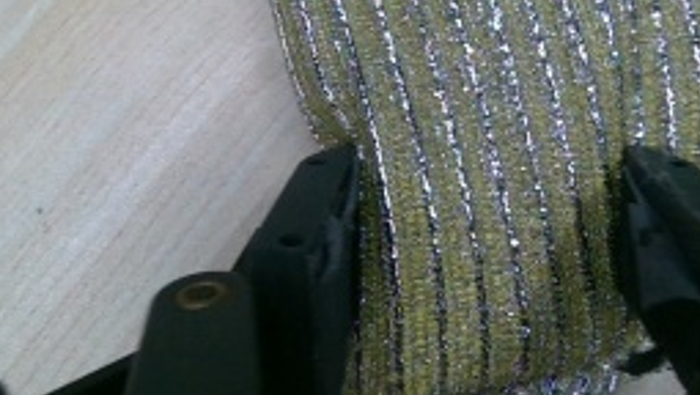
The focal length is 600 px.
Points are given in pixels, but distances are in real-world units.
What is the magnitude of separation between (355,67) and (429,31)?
13 millimetres

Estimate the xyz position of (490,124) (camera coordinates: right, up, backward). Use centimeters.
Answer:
(2.1, 1.1, -8.8)

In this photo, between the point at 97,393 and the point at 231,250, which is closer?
the point at 97,393

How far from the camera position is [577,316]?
86 mm

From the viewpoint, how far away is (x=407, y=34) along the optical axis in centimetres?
9.1

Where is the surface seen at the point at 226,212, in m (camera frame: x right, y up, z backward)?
(-0.022, -0.003, -0.114)

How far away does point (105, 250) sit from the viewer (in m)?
0.114

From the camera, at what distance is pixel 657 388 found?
10.3 cm

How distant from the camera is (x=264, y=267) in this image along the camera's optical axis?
7.0cm

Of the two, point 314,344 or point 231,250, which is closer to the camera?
point 314,344

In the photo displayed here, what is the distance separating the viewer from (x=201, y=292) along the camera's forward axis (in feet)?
0.228

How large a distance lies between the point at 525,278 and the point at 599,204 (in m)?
0.016

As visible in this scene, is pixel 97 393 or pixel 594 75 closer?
pixel 97 393

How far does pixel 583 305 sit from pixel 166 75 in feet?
0.285

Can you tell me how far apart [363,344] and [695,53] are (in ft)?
0.228

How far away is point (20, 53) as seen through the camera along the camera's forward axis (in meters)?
0.121

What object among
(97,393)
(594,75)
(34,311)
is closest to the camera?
(97,393)

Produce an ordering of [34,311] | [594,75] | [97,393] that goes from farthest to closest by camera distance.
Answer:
[34,311] > [594,75] > [97,393]

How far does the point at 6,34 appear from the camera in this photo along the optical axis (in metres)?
0.122

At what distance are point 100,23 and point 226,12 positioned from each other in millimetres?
24

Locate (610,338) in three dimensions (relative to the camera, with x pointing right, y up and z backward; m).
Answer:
(0.039, -0.022, -0.086)

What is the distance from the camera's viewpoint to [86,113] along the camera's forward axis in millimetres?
119
